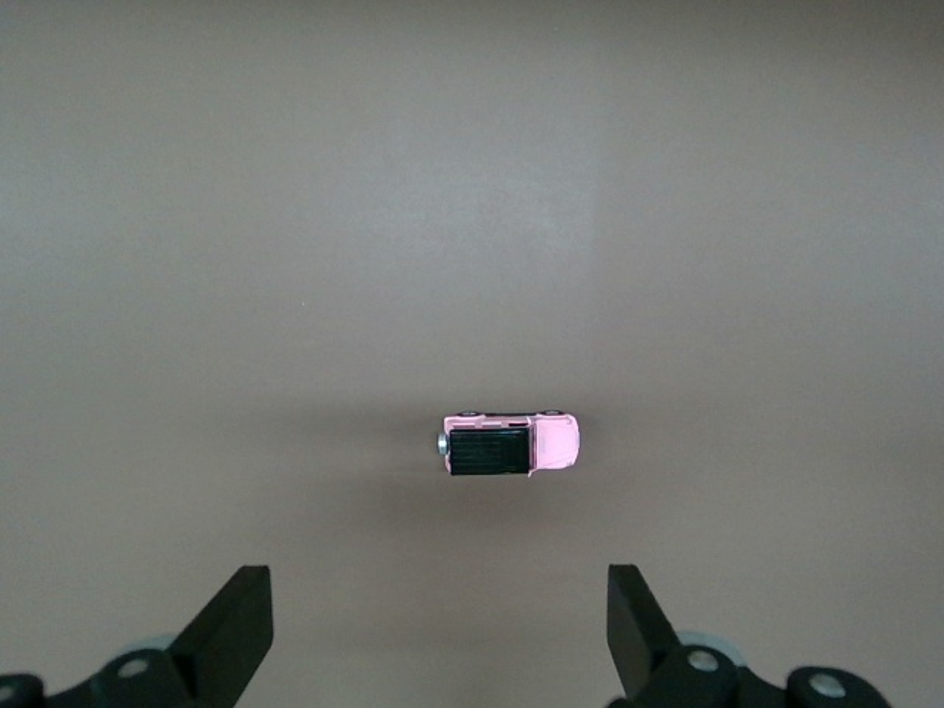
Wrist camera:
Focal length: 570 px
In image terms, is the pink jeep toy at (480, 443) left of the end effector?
No
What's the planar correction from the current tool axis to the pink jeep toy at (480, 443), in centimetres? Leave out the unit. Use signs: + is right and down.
(1.3, 4.1)
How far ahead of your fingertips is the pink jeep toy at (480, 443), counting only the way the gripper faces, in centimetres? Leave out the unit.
33.8
